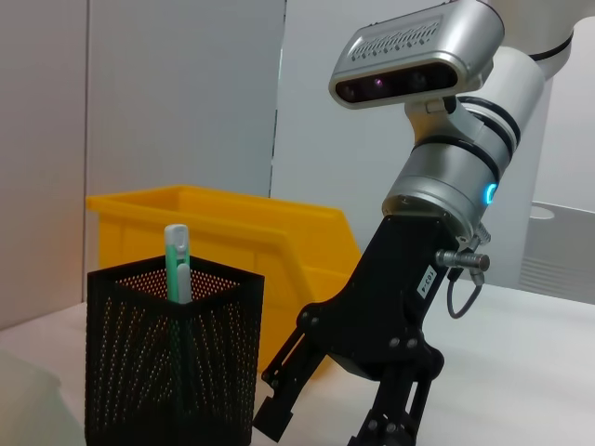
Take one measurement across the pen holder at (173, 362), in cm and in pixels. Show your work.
Physical size ≈ 9.7 cm
Opposite edges: (87, 350), (258, 353)
Size in pixels = sqrt((258 - 87)^2 + (353 - 350)^2) = 171 px
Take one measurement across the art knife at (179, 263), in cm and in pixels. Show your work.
Physical size ≈ 1.4 cm
Opposite edges: (166, 264), (189, 263)
Size in pixels = sqrt((189 - 166)^2 + (264 - 263)^2) = 23 px
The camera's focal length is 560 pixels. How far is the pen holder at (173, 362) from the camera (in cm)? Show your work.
Distance from the camera = focal length * physical size / size in pixels = 560 * 9.7 / 171 = 31.8 cm
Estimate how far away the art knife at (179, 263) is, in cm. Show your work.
Distance from the camera = focal length * physical size / size in pixels = 560 * 1.4 / 23 = 34.1 cm
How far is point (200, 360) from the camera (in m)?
0.299
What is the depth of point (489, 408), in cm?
43.7
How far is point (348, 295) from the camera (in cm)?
30.6
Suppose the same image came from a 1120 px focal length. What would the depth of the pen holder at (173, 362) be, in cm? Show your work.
Distance from the camera = focal length * physical size / size in pixels = 1120 * 9.7 / 171 = 63.5 cm
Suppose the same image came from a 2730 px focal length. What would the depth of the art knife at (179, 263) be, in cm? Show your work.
Distance from the camera = focal length * physical size / size in pixels = 2730 * 1.4 / 23 = 166.2 cm
